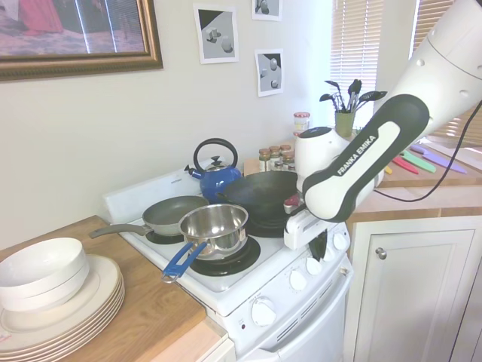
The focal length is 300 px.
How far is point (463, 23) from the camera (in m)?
0.335
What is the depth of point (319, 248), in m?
0.738
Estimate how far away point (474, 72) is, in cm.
34.6
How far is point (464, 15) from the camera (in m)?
0.334
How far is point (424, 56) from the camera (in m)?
0.383
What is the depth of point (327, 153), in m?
0.584
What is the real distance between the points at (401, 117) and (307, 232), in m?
0.350
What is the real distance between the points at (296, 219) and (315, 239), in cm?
10.7
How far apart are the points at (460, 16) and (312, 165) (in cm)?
32.2
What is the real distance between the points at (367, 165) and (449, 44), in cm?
17.5
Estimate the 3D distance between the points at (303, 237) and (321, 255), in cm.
12.6
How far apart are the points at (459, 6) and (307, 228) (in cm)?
45.9
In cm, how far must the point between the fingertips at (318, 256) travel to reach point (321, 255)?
1.5
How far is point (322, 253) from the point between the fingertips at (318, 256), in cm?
1.9
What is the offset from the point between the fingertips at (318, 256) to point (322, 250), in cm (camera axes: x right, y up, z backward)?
0.5, 2.0, 1.9
